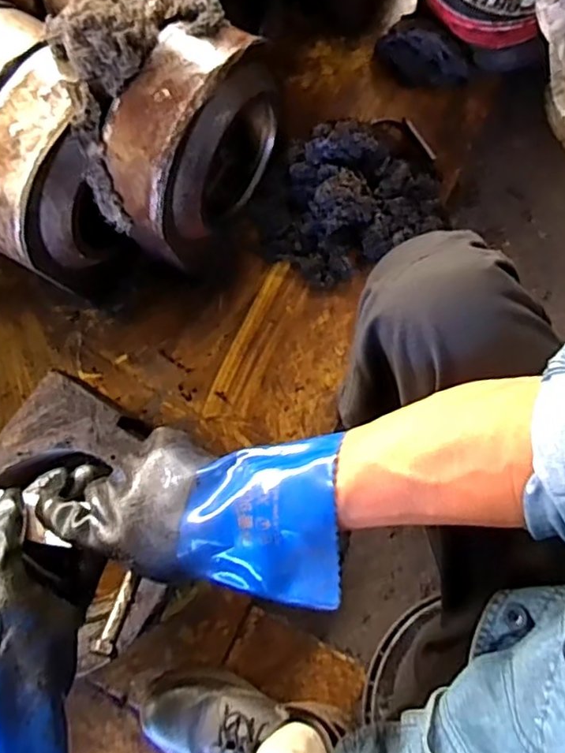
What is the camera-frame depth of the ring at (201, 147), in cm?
81.1
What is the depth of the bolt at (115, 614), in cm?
41.1
